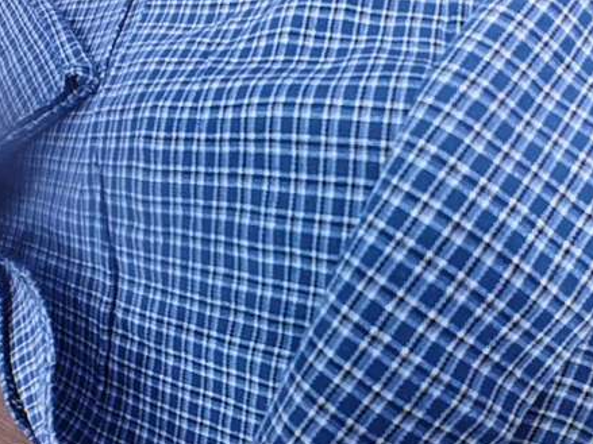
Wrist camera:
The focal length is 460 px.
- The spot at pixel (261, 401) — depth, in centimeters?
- Approximately 11.8 centimeters.
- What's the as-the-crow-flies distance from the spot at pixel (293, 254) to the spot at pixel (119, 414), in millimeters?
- Approximately 82 millimeters.
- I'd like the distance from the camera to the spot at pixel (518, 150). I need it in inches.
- Approximately 3.6 inches.
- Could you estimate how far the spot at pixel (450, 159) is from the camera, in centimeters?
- Approximately 9.4 centimeters.
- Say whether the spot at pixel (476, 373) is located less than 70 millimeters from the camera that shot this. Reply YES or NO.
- NO.
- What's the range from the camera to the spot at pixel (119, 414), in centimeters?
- Approximately 13.5 centimeters.
